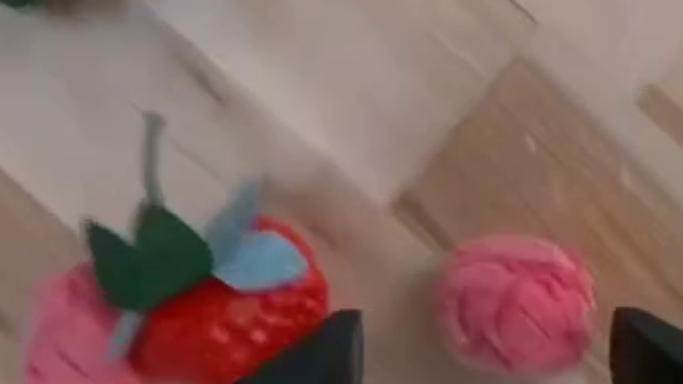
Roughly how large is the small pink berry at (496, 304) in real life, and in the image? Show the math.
True size ≈ 2.8 cm
Edge pixels: (433, 304), (594, 304)
Apparent size = 594 − 433 = 161 px
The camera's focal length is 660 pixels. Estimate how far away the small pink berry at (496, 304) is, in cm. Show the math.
Distance from the camera = focal length × true size / apparent size = 660 × 2.8 / 161 = 11.5 cm
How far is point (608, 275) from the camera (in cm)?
12.2
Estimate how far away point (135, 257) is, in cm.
10.3
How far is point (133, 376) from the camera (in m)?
0.109
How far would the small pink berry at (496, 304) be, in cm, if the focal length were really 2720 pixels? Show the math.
Distance from the camera = focal length × true size / apparent size = 2720 × 2.8 / 161 = 47.3 cm
